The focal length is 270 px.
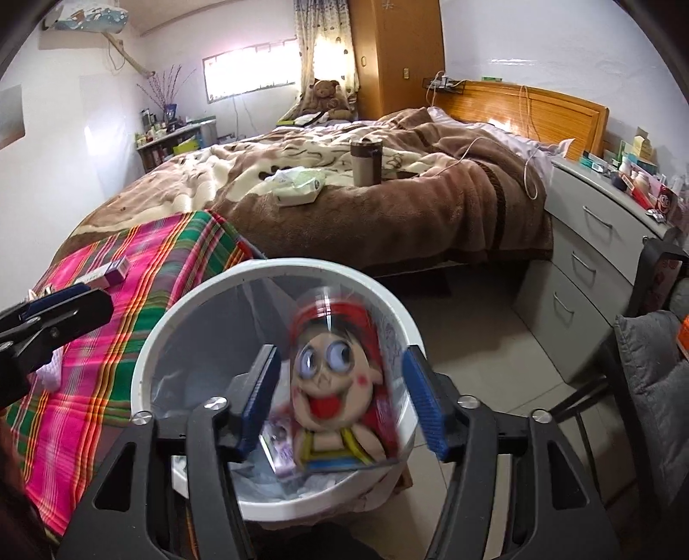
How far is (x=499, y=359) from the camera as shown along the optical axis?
2.261ft

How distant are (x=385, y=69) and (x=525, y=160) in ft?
4.807

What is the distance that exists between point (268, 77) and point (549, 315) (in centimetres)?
279.5

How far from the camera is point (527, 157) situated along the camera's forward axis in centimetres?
57.3

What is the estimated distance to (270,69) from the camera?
72.58 inches

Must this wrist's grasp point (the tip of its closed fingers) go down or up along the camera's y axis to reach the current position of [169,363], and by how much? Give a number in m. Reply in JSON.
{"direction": "down", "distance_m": 0.034}

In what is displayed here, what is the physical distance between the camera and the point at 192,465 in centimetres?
4.8

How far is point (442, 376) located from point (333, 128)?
5.479ft

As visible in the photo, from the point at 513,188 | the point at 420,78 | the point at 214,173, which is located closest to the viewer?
the point at 513,188

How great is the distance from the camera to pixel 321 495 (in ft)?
0.357

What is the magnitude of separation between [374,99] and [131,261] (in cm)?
206.2

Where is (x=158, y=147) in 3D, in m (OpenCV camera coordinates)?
(-1.687, -1.307, 1.807)

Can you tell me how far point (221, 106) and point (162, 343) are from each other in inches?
107.38

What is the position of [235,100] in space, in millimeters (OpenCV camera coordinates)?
(-1003, -1824, 1971)

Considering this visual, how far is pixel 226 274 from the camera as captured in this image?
0.865 feet

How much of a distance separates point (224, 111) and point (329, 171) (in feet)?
7.317

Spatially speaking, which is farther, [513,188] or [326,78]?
[326,78]

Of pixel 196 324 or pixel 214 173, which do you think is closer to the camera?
pixel 196 324

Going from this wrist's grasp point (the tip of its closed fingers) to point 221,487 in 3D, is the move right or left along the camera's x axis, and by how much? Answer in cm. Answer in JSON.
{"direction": "left", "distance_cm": 2.8}

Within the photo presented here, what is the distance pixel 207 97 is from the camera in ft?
6.132

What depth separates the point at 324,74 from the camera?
188.4cm

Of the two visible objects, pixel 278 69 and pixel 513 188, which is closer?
pixel 513 188

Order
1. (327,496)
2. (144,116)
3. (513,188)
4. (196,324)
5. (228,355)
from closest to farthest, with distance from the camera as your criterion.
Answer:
(327,496) < (196,324) < (228,355) < (513,188) < (144,116)

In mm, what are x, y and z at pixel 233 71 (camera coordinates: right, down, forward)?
(-1013, -2079, 1773)

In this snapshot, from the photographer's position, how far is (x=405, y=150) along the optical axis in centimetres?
92.6

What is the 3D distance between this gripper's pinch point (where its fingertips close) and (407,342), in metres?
0.076

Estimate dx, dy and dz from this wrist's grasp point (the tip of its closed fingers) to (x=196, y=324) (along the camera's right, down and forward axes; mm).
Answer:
(-145, 1, 112)
